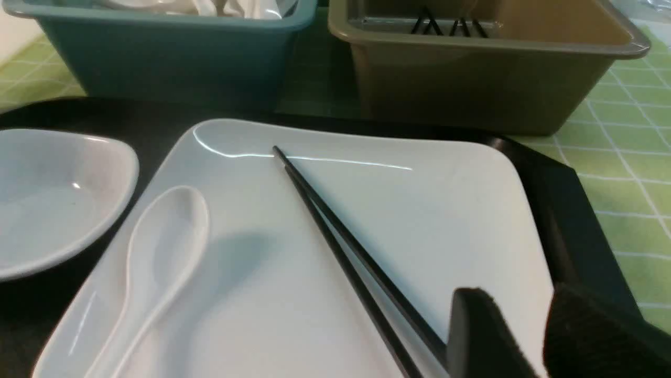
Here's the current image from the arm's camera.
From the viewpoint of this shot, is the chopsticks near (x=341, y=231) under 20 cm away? no
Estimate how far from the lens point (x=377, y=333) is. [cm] 25.0 cm
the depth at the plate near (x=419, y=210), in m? 0.320 m
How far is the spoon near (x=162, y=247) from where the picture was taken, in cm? 28.7 cm
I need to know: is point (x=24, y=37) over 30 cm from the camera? yes
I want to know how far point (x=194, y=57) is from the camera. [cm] 36.6 cm
